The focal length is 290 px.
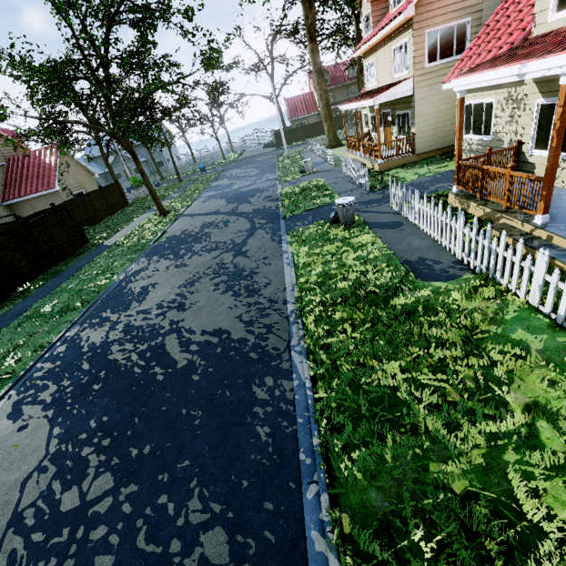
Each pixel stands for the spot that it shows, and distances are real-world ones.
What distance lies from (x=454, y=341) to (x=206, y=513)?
445cm

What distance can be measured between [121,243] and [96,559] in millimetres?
15644

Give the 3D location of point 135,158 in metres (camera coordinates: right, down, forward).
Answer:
(-9.59, -8.06, 18.81)

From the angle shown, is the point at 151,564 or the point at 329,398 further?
the point at 329,398

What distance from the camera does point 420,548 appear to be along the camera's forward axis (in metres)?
2.91

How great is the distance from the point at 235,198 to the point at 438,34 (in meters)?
13.5

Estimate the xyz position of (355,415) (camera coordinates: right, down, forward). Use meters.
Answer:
(1.02, 1.87, 4.12)

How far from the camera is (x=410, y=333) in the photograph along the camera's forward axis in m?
5.33

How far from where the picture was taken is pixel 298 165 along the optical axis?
25643 millimetres

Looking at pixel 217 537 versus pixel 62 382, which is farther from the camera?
pixel 62 382

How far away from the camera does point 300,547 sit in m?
3.10

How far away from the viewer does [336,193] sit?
14426 millimetres

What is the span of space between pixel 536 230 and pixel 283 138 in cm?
3092

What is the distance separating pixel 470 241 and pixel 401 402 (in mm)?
4871

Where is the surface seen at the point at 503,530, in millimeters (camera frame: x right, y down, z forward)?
(2014, 2255, 2679)

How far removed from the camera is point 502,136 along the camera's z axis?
10.4 metres

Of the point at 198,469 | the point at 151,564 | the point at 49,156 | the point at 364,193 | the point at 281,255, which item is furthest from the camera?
the point at 49,156

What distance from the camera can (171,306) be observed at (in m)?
8.50

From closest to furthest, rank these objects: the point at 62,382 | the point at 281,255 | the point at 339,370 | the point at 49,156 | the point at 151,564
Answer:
1. the point at 151,564
2. the point at 339,370
3. the point at 62,382
4. the point at 281,255
5. the point at 49,156

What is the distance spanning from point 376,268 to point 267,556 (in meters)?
5.77

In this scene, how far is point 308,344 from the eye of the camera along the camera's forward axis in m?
5.73

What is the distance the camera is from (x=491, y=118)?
1080cm

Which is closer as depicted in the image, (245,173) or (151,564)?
(151,564)
